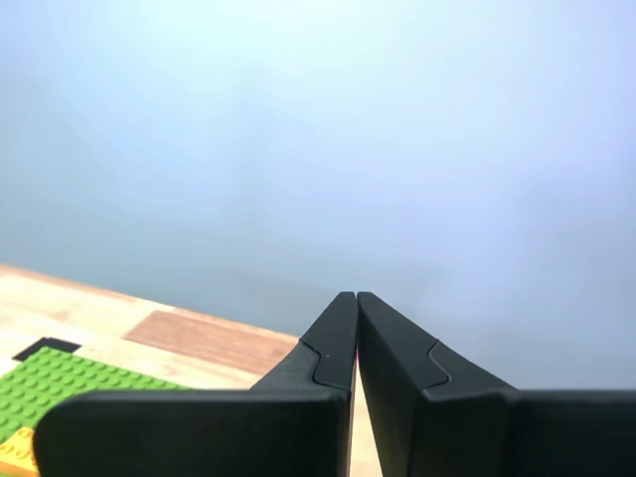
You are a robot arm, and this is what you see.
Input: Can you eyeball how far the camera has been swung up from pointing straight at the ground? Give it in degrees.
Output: 69°
